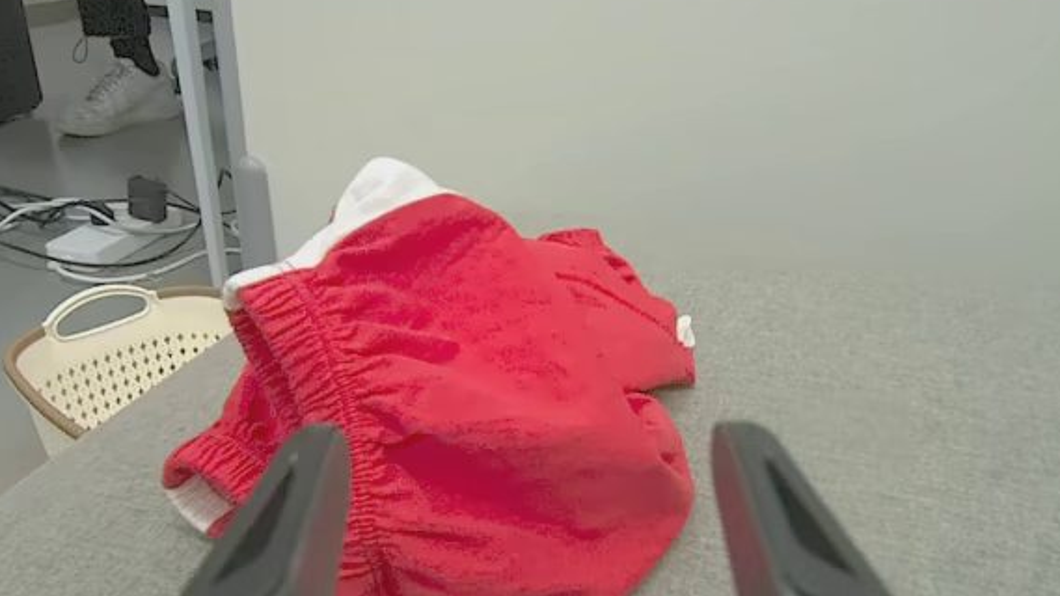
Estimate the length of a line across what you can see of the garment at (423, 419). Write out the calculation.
Physical size ≈ 14.2 cm
Edges: (244, 356), (690, 514)
Size in the image = √((690 - 244)² + (514 - 356)²) = 473 px
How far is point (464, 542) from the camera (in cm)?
24.2
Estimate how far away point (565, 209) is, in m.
0.97
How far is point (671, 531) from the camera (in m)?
0.29
